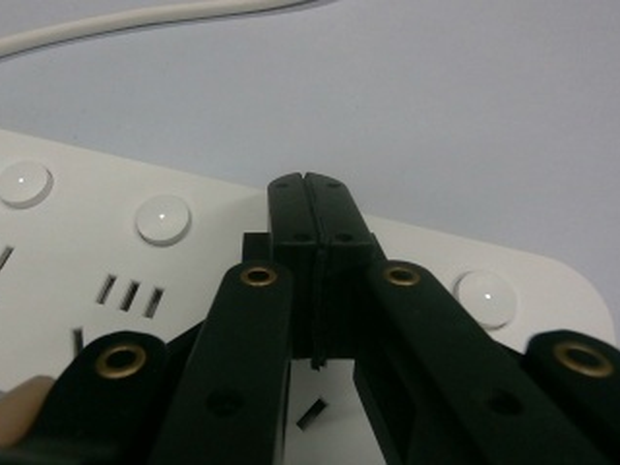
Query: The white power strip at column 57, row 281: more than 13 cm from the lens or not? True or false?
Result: false
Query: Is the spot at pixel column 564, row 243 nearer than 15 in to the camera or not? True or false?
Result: true
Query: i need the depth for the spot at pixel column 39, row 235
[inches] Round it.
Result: 4 in
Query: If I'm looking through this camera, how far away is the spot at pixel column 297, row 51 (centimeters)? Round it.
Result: 19 cm
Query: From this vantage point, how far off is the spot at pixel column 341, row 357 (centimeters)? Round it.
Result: 9 cm
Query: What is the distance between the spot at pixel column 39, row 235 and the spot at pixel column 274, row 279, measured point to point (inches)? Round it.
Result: 3 in
